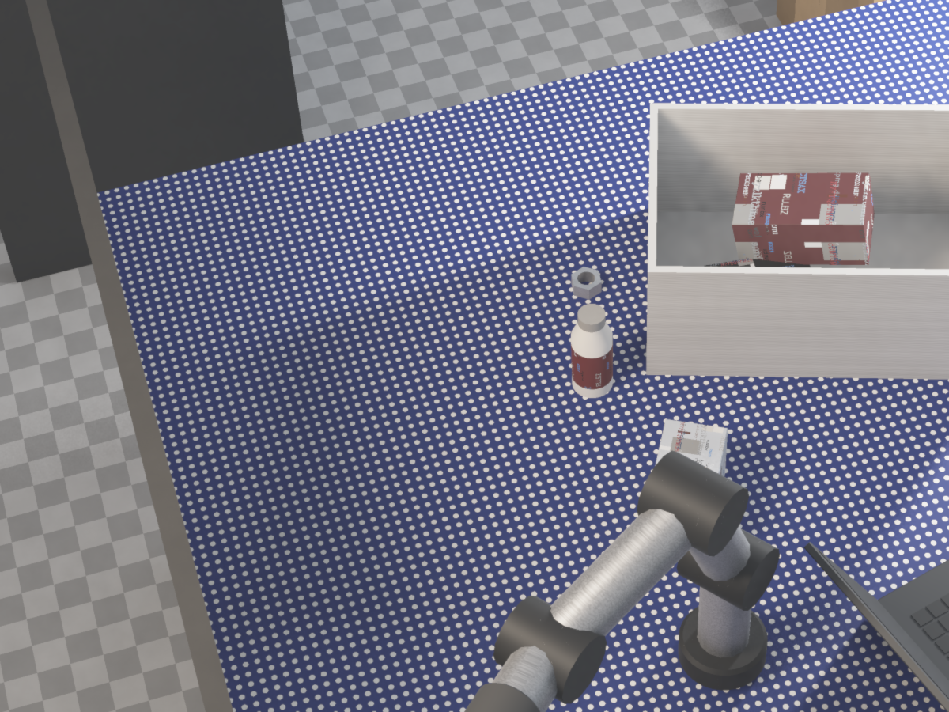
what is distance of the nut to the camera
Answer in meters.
2.50 m.

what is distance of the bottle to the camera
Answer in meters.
2.33 m.

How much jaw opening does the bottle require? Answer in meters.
0.04 m.

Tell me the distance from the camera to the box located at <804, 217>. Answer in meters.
2.35 m.

